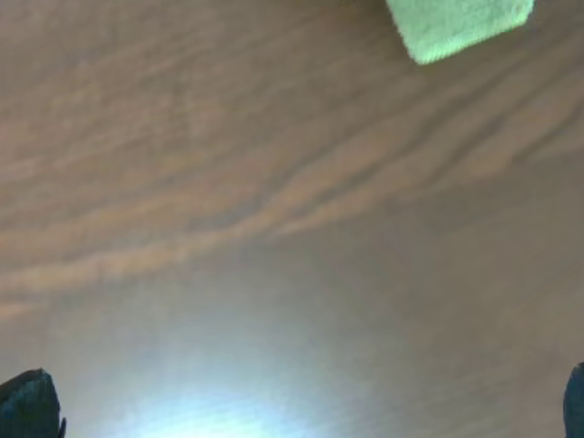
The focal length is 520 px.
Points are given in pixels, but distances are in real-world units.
spatial distance the spot at pixel (475,406) to the spot at pixel (272,31) - 0.240 m
the spot at pixel (441,279) depth (from camera) - 0.289 m
the spot at pixel (409,403) to the spot at pixel (441,279) dist - 0.072 m
